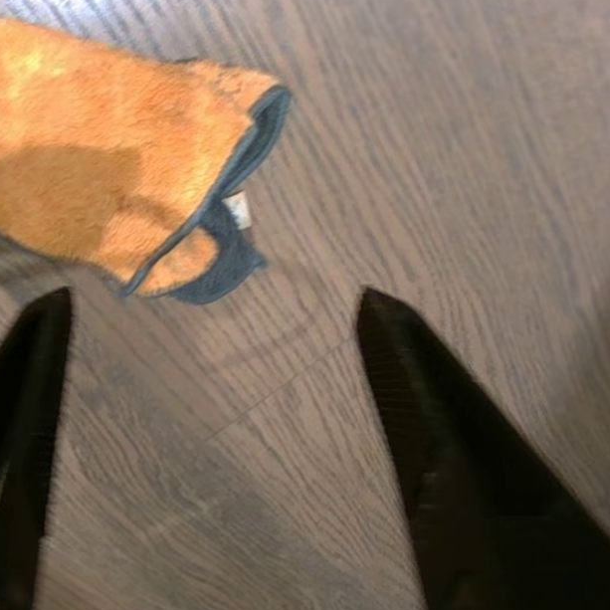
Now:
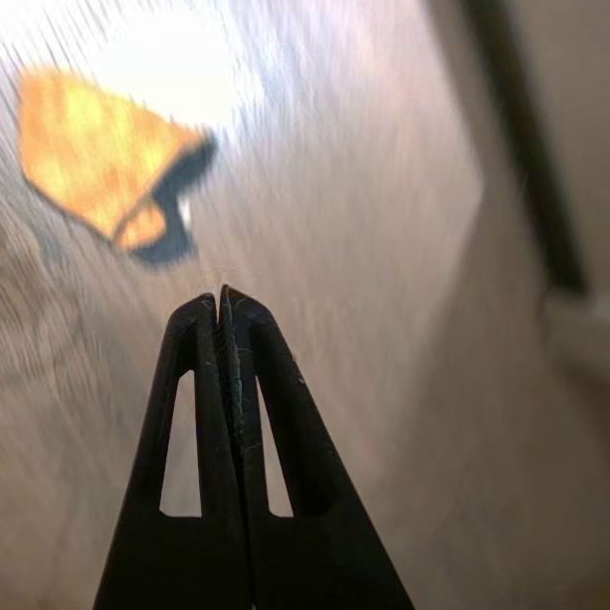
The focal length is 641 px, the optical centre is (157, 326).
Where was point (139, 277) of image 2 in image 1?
[180, 317]
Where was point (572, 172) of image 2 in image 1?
out of view
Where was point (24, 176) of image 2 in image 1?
out of view
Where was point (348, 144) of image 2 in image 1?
[505, 45]
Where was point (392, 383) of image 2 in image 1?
[542, 373]
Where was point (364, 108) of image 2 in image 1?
out of view
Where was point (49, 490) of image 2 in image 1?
[97, 579]
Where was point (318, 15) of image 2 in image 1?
out of view
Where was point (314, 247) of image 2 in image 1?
[444, 219]
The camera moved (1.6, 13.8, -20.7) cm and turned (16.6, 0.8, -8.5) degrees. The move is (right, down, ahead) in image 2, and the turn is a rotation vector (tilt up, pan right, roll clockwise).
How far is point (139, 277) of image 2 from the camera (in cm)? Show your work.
In image 1: (180, 317)
Lens distortion: small
Corrected for the turn = (180, 317) rotated by (-16.6, -0.8, 8.5) degrees = (159, 510)
Shift in y = 510 − 277 = 233 px
Pixels from centre = 510 − 326 = 184 px
Depth = (focal length × move down − pixels from centre × move ahead) ÷ shift = (641 × 13.8 − 184 × (-20.7)) ÷ 233 = (8845.8 − (-3808.8)) ÷ 233 = 12654.6 ÷ 233 = 54.3 cm
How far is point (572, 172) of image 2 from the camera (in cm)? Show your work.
In image 1: out of view, so can't triangulate
Depth by eye ≈ 51.3 cm
